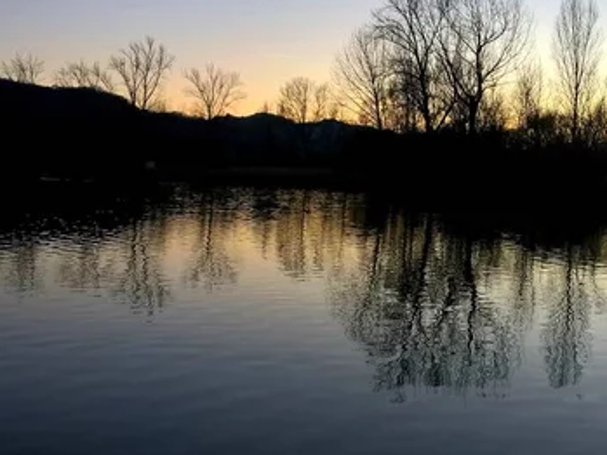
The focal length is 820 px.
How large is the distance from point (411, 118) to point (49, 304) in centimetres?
5298

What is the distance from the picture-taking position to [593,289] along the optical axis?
20021mm

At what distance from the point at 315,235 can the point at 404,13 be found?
34796mm

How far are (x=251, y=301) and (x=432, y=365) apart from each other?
19.0 ft

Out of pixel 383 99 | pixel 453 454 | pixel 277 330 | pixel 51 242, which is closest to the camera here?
pixel 453 454

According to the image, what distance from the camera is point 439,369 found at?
40.1 feet

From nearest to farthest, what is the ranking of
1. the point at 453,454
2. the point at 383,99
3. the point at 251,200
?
the point at 453,454 → the point at 251,200 → the point at 383,99

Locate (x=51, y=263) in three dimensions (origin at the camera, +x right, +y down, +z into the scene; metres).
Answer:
(-6.36, 0.91, 21.61)

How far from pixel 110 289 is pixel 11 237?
33.5 feet

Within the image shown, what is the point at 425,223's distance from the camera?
124 ft

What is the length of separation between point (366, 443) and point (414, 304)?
29.3ft

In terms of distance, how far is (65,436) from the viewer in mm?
8860

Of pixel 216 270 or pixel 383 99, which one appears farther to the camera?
pixel 383 99

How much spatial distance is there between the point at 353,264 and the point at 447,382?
12.4 m

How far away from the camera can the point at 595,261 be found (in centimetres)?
2544

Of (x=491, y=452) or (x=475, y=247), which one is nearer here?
(x=491, y=452)

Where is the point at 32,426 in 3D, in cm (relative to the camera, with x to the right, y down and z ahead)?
(-290, 215, 918)

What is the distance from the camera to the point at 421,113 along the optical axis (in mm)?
63227

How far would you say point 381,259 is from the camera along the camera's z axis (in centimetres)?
2509

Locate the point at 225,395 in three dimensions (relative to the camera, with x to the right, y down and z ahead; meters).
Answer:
(-0.97, 2.11, 10.45)

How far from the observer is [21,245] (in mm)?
24918

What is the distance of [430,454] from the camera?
855 cm
